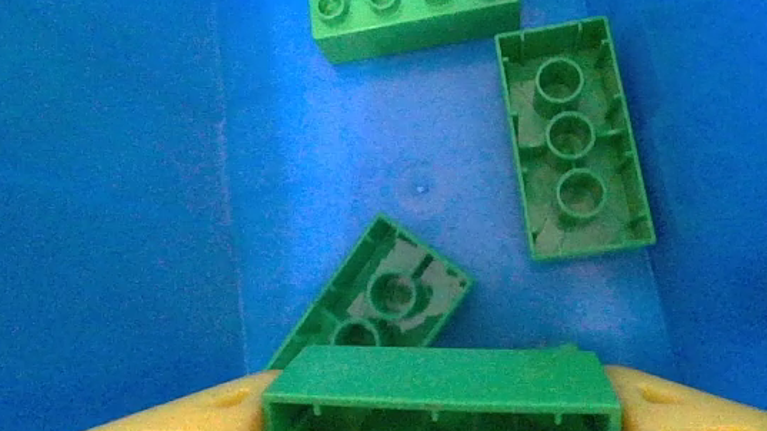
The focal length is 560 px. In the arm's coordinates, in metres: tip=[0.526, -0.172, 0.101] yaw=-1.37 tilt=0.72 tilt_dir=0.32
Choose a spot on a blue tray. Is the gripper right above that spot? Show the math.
Blue tray: pixel (102, 130)
Going straight down, the gripper lands at: (440, 400)
Gap right in the picture ≈ -0.083 m
Gap up in the picture ≈ 0.059 m
Picture right, in the arm's axes = (cos(yaw), sin(yaw)) = (cos(-1.37), sin(-1.37)) = (0.199, -0.980)
Picture up, in the arm's axes = (-sin(yaw), cos(yaw)) = (0.980, 0.199)
Move = gap right × picture right + gap up × picture up = -0.083 × (0.199, -0.980) + 0.059 × (0.980, 0.199) = (0.041, 0.093) m
Goal = tip + move = (0.526, -0.172) + (0.041, 0.093) = (0.567, -0.079) m
Length of the move = √(0.041² + 0.093²) = 0.102 m
Lined up (within 0.02 m)? 0.102 ≥ 0.02, so no
